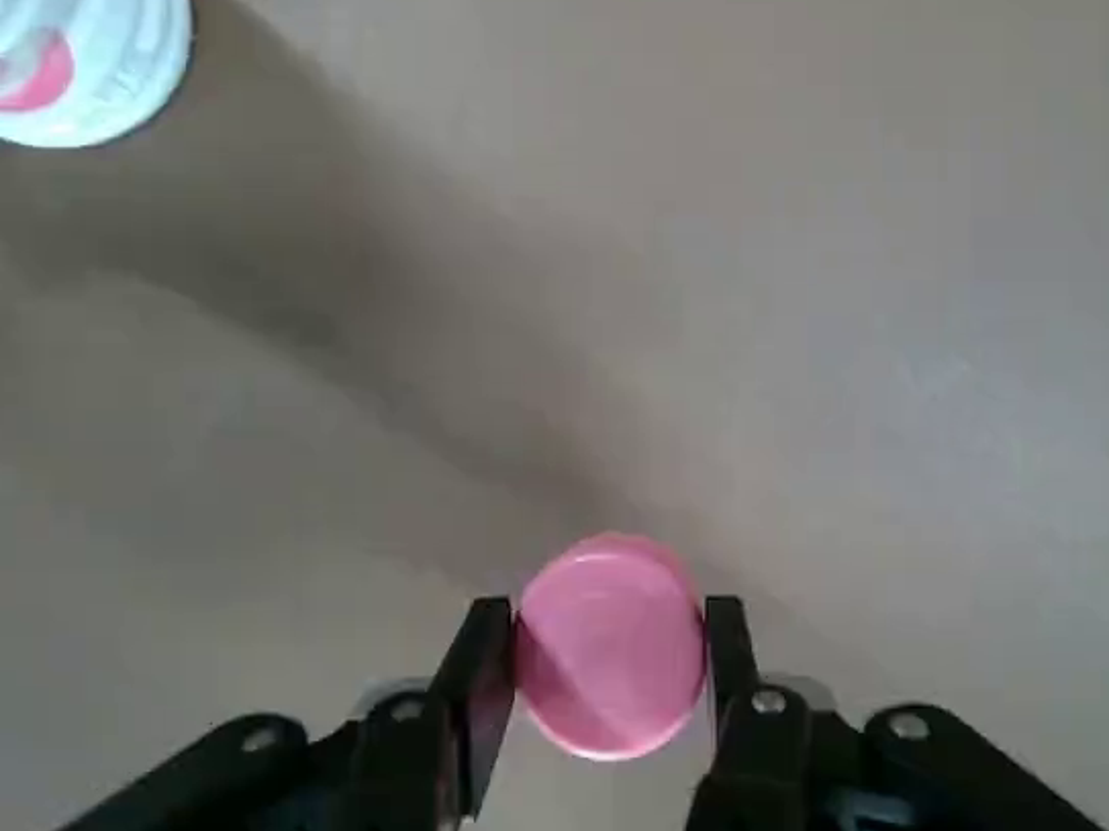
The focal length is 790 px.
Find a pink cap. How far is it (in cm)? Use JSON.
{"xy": [609, 625], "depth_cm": 14.6}
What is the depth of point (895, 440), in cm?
20.5
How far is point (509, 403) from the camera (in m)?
0.20
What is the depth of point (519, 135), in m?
0.20
